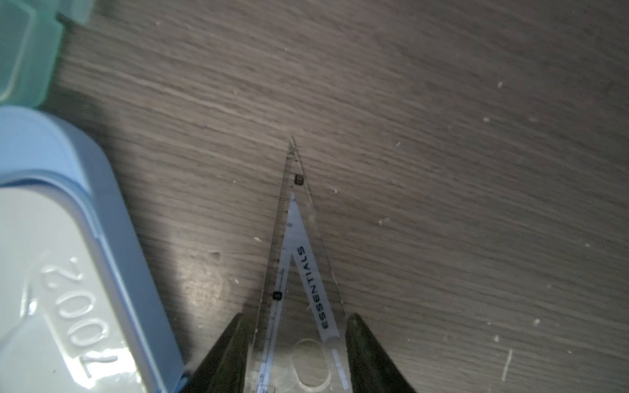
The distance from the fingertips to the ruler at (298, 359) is 2.1 centimeters.
